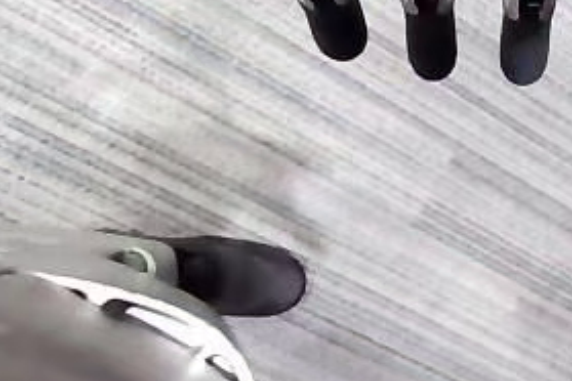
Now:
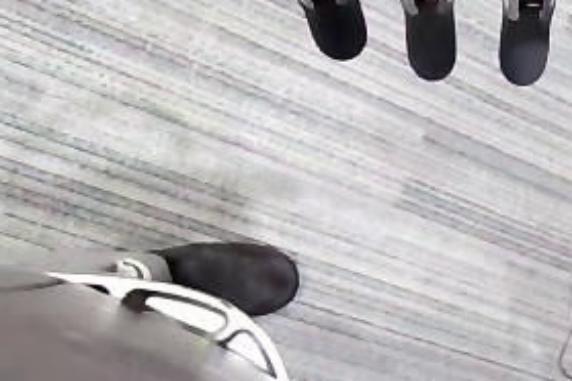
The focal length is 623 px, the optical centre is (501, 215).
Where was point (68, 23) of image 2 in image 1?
[118, 5]
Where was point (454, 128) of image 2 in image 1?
[483, 154]
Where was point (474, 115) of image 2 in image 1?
[505, 144]
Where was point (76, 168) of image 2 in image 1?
[105, 147]
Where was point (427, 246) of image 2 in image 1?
[439, 270]
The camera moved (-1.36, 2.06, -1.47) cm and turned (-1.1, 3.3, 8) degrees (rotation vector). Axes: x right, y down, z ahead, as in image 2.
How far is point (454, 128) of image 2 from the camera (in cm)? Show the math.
Match in image 1: (483, 154)
Lens distortion: small
Without the rotation = (483, 154) rotated by (1.1, -3.3, -8) degrees = (438, 147)
Parallax in y = 147 - 128 = 19 px
Pixels from centre = 147 - 215 = -68 px
Depth = (focal length · move down - pixels from centre · move ahead) / parallax = (623 · 2.06 - (-68) · (-1.47)) / 19 = (1283.38 - 99.96) / 19 = 1183.42 / 19 = 62.3 cm
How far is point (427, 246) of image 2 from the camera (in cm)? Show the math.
Match in image 1: (439, 270)
Lens distortion: small
Without the rotation = (439, 270) rotated by (1.1, -3.3, -8) degrees = (410, 269)
Parallax in y = 269 - 246 = 23 px
Pixels from centre = 269 - 215 = 54 px
Depth = (focal length · move down - pixels from centre · move ahead) / parallax = (623 · 2.06 - 54 · (-1.47)) / 23 = (1283.38 - (-79.38)) / 23 = 1362.76 / 23 = 59.3 cm
